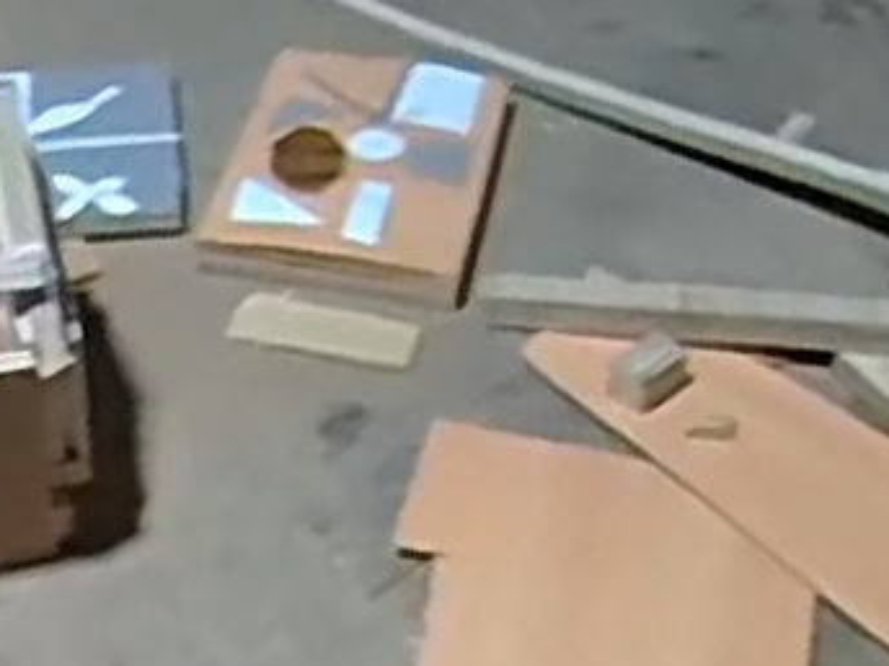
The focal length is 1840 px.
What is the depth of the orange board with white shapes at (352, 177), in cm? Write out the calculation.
Opposite edges: (235, 143), (489, 196)
True span ≈ 12.7 cm
Span in the image = √((489 - 235)² + (196 - 143)²) = 259 px
Depth = focal length × true span / span in the image = 1840 × 12.7 / 259 = 90.2 cm
